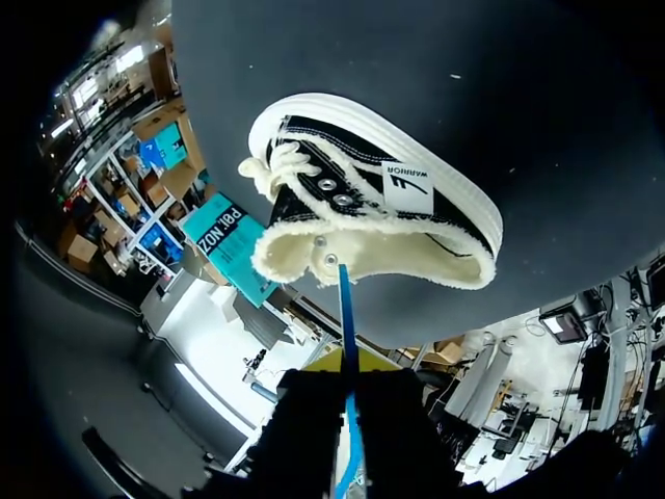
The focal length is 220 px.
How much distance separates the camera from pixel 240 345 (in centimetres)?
288.5

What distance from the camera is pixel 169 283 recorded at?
2828 millimetres

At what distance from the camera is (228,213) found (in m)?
0.491

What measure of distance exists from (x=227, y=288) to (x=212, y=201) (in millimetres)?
2927

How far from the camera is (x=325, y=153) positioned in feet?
0.460

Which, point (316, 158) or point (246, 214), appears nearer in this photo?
point (316, 158)

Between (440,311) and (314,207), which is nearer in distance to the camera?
(314,207)

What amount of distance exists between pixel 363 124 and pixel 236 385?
3.563 metres

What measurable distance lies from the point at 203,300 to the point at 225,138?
11.731ft

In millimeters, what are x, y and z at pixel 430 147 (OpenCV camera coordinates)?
(64, -91, 142)

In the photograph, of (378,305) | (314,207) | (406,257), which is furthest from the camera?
(378,305)

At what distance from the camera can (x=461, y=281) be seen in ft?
0.542

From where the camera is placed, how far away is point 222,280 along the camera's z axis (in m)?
1.675

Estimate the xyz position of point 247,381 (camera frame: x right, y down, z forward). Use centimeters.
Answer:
(-82.6, 95.4, 149.6)

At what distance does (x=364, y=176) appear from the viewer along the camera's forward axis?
134mm

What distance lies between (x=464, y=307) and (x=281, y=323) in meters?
2.908

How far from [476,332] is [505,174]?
1.945 meters

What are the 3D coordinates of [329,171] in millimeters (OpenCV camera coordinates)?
(-12, -63, 136)

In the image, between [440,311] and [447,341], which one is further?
[447,341]

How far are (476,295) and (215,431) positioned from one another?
12.779ft

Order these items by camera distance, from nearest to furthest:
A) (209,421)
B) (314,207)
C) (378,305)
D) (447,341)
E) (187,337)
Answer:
1. (314,207)
2. (378,305)
3. (447,341)
4. (209,421)
5. (187,337)

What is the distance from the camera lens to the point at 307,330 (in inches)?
58.68

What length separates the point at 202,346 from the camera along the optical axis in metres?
2.757
